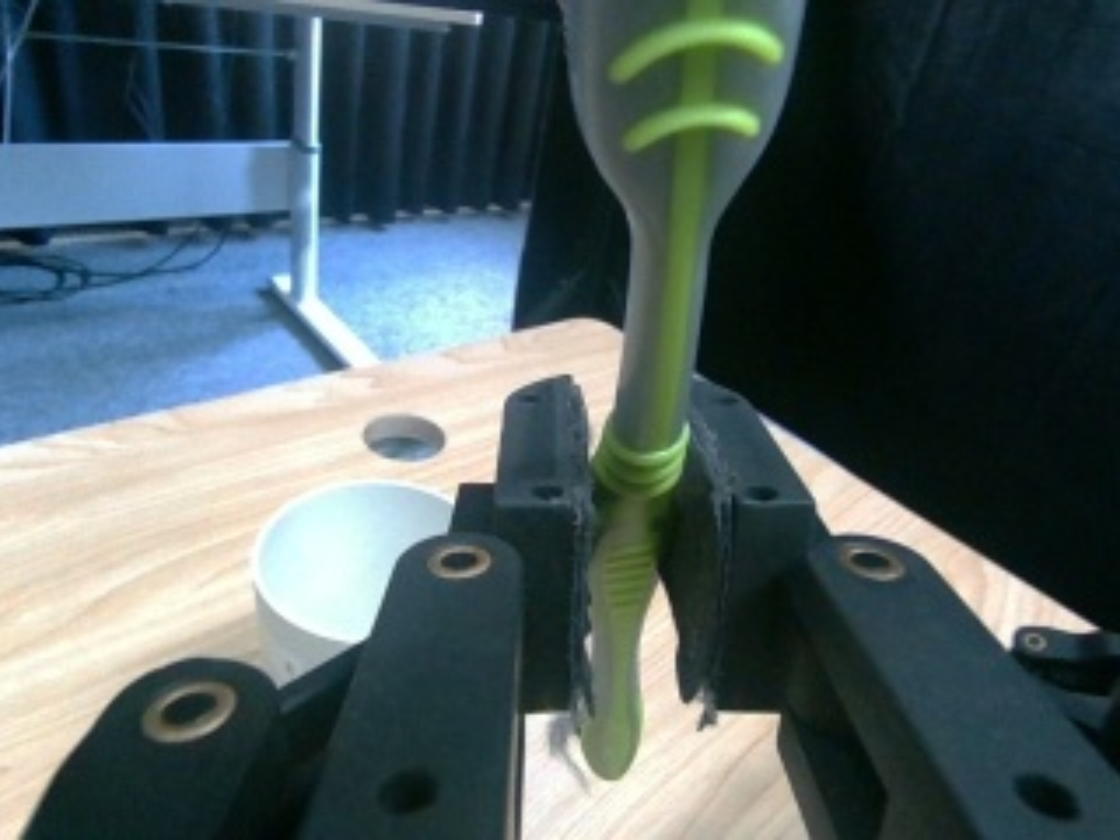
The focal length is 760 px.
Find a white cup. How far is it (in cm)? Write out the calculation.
Position in the image: (334, 537)
Edge pixels: (264, 649), (391, 481)
Size in the image = sqrt((391 - 264)^2 + (649 - 481)^2) = 211 px
True size ≈ 7.1 cm
Distance from the camera = focal length * true size / size in the image = 760 * 7.1 / 211 = 25.6 cm
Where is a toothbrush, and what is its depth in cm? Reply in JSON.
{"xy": [680, 61], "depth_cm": 6.4}
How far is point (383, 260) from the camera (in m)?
2.25
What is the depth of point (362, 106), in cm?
228.2
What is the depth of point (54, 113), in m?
1.75
